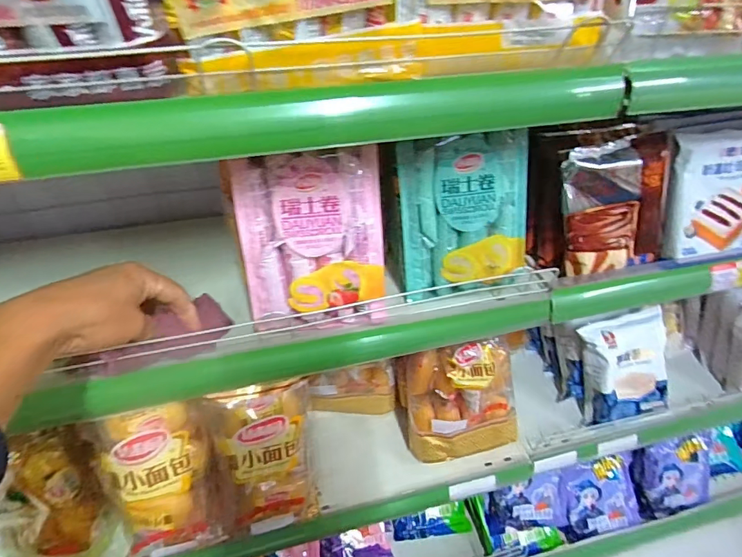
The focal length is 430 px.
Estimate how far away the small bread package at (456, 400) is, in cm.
59.5
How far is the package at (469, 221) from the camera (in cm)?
47.5
